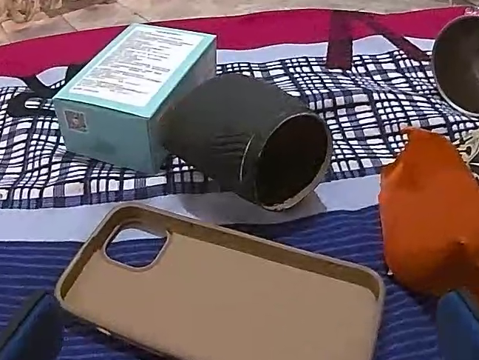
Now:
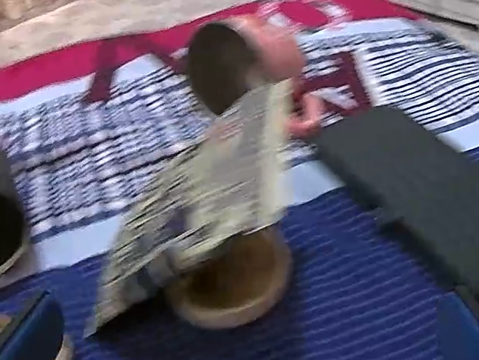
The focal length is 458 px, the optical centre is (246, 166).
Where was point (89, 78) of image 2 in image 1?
[324, 45]
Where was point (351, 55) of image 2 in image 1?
out of view
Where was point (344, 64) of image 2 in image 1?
out of view
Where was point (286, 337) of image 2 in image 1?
out of view
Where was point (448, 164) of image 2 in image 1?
out of view
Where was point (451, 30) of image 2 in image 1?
out of view
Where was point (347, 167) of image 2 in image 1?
out of view
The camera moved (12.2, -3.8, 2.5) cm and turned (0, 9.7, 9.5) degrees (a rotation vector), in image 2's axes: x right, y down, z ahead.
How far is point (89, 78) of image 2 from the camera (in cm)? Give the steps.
In image 1: (324, 45)
Lens distortion: too large to triangulate
Depth ≈ 37.7 cm
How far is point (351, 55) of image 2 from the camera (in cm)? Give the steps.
In image 1: out of view, so can't triangulate
Depth ≈ 40.1 cm
